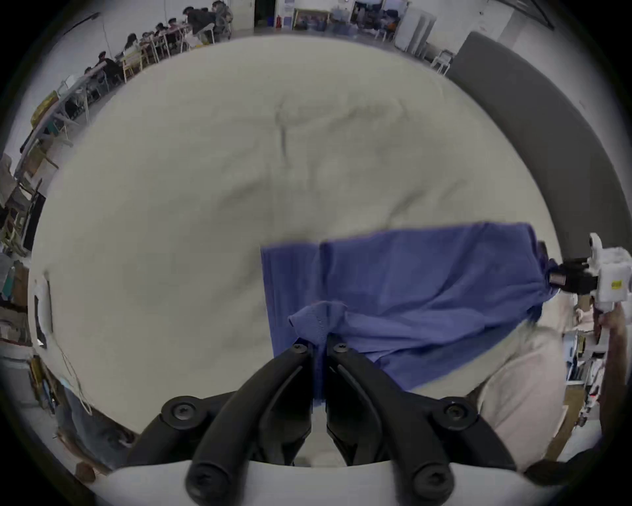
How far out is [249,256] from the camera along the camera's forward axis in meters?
0.179

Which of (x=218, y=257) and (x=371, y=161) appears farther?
(x=371, y=161)

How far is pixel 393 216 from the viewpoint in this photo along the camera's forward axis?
0.217m

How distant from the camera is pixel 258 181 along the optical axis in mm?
202

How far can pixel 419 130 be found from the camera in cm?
28.9

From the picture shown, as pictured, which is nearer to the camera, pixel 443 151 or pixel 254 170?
pixel 254 170

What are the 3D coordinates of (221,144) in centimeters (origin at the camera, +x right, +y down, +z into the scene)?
(-13.5, -15.5, 21.5)

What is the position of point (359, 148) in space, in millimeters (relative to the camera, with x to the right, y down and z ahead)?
(63, -153, 241)

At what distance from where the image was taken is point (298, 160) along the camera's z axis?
21.9cm

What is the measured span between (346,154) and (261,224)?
15.2 centimetres

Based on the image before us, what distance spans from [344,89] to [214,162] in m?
0.325

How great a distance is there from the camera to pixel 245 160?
0.210 metres

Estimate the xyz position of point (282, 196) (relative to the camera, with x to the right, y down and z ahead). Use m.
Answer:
(-0.038, -0.064, 0.200)

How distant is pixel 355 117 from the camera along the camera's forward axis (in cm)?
26.7

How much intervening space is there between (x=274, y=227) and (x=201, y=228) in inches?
3.23

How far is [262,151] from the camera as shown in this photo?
0.712 feet

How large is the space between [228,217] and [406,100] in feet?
1.632

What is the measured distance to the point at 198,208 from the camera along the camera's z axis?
183 mm

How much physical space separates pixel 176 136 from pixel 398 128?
0.392 meters

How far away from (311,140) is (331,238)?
14.9cm
